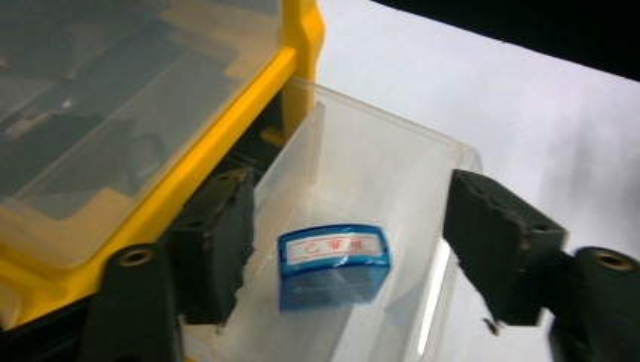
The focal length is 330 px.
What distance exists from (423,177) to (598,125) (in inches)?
9.94

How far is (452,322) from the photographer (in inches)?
7.82

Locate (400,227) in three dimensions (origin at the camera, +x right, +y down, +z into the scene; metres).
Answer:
(0.057, 0.032, 0.233)

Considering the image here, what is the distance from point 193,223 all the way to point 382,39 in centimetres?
34.2

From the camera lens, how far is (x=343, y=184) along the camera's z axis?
20.0 centimetres

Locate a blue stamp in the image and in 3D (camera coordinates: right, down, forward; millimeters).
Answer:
(335, 264), at (6, 33, 130)

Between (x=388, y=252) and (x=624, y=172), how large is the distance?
26.2 cm

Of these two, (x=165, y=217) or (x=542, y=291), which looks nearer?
(x=542, y=291)

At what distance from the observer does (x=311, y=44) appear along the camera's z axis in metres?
0.14

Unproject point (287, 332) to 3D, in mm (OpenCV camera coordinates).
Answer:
(-19, 88, 190)

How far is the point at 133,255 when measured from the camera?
0.07 meters

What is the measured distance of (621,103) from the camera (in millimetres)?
319

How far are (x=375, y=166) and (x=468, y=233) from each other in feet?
0.29

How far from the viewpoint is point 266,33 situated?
0.427 feet

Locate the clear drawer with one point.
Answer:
[393, 174]

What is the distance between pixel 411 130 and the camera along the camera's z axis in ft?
0.48

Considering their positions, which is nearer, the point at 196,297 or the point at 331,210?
the point at 196,297

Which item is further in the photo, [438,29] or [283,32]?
[438,29]

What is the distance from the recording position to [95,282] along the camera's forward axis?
0.09 m
